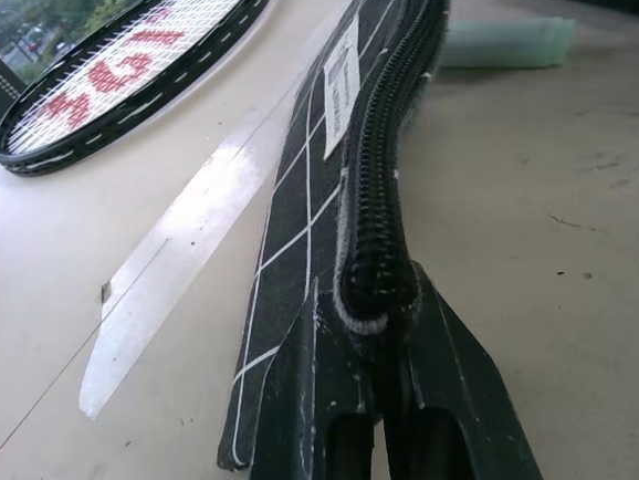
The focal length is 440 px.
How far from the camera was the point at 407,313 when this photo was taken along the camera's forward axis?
63 millimetres

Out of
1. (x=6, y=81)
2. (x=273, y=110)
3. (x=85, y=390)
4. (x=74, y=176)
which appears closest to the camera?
(x=85, y=390)

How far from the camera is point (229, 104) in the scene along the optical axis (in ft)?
1.02

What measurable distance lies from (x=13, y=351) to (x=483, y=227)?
245 millimetres

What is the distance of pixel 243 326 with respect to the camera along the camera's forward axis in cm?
17.7

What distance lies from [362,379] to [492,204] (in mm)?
129

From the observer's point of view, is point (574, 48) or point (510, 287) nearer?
point (510, 287)

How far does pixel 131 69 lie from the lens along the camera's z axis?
404mm

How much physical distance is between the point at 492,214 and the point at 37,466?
0.21 meters

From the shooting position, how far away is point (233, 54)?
14.33 inches

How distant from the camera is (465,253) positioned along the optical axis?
6.23 inches

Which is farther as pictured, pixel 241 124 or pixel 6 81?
pixel 6 81

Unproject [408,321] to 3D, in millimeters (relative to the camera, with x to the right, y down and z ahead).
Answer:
(13, 12, 64)

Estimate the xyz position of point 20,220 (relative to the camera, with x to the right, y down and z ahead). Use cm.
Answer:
(-22.4, -1.4, 32.6)

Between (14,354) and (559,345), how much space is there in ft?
0.84

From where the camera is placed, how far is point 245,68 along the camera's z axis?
1.114 feet

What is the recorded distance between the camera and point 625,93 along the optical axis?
178 millimetres

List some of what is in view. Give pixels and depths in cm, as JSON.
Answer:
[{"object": "highlighter", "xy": [507, 43], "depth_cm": 21.1}]
